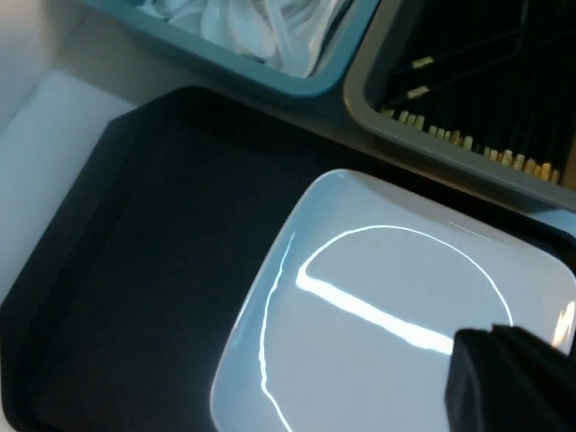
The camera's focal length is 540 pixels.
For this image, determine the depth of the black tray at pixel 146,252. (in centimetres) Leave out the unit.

43.8

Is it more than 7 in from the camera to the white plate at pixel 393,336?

Yes

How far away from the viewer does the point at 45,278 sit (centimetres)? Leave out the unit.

40.8

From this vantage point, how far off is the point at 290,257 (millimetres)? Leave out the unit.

439

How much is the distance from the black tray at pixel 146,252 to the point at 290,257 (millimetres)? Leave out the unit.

115

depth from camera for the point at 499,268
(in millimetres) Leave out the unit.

439

